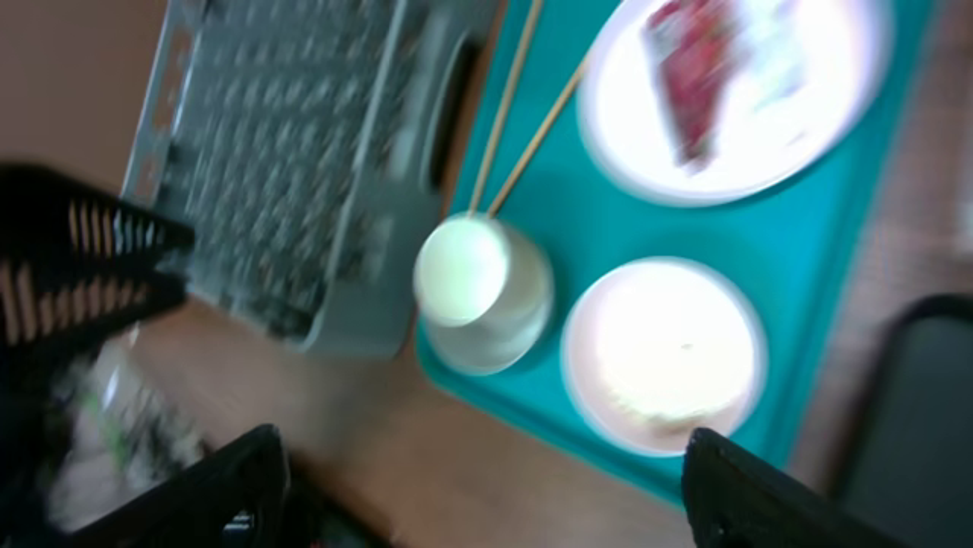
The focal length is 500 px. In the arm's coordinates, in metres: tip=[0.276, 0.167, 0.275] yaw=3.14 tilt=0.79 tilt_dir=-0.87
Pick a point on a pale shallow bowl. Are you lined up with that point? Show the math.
Pale shallow bowl: pixel (646, 440)
Spot straight below the gripper: (708, 377)
Offset right in the image: about -0.037 m
Offset up in the image: about -0.041 m
Image right, in the arm's axes = (cos(yaw), sin(yaw)) = (cos(3.14), sin(3.14)) = (-1.000, 0.002)
Image up, in the arm's axes = (-sin(yaw), cos(yaw)) = (-0.002, -1.000)
Move = offset right * image right + offset up * image up = -0.037 * (-1.000, 0.002) + (-0.041) * (-0.002, -1.000) = (0.037, 0.041) m
Target = tip + move = (0.276, 0.167) + (0.037, 0.041) = (0.313, 0.208) m
Length of the move = sqrt(0.037^2 + 0.041^2) = 0.055 m
Lined up (within 0.02 m)? 0.055 >= 0.02, so no
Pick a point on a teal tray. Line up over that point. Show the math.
Teal tray: pixel (776, 238)
Spot straight below the gripper: (708, 377)
Offset right in the image: about 0.043 m
Offset up in the image: about 0.090 m
Image right, in the arm's axes = (cos(yaw), sin(yaw)) = (cos(3.14), sin(3.14)) = (-1.000, 0.002)
Image up, in the arm's axes = (-sin(yaw), cos(yaw)) = (-0.002, -1.000)
Move = offset right * image right + offset up * image up = 0.043 * (-1.000, 0.002) + 0.090 * (-0.002, -1.000) = (-0.043, -0.090) m
Target = tip + move = (0.276, 0.167) + (-0.043, -0.090) = (0.233, 0.077) m
Length of the move = sqrt((-0.043)^2 + (-0.090)^2) = 0.100 m
Lined up already (within 0.02 m)? 0.100 >= 0.02, so no
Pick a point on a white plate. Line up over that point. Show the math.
White plate: pixel (776, 137)
Spot straight below the gripper: (708, 377)
Offset right in the image: about 0.048 m
Offset up in the image: about 0.155 m
Image right, in the arm's axes = (cos(yaw), sin(yaw)) = (cos(3.14), sin(3.14)) = (-1.000, 0.002)
Image up, in the arm's axes = (-sin(yaw), cos(yaw)) = (-0.002, -1.000)
Move = offset right * image right + offset up * image up = 0.048 * (-1.000, 0.002) + 0.155 * (-0.002, -1.000) = (-0.048, -0.155) m
Target = tip + move = (0.276, 0.167) + (-0.048, -0.155) = (0.228, 0.012) m
Length of the move = sqrt((-0.048)^2 + (-0.155)^2) = 0.162 m
Lined up already (within 0.02 m)? 0.162 >= 0.02, so no
